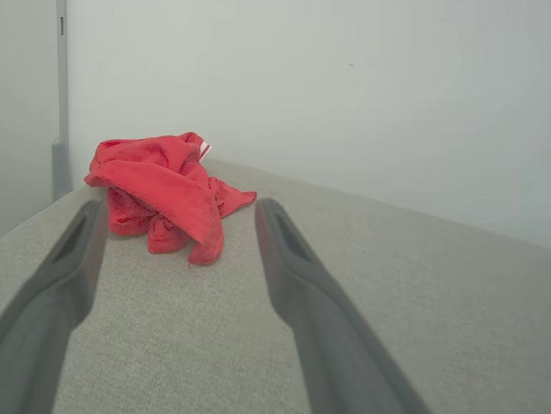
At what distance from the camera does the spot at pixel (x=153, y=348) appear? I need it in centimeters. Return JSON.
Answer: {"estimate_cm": 26.1}
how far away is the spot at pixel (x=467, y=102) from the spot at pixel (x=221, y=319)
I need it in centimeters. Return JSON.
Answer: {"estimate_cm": 56.4}
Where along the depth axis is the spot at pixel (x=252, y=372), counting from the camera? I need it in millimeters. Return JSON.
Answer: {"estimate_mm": 264}
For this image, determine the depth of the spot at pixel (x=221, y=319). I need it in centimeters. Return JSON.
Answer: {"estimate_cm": 29.3}
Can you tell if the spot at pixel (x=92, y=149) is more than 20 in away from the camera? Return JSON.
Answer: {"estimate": true}
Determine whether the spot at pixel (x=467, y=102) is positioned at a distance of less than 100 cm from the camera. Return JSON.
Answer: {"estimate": true}
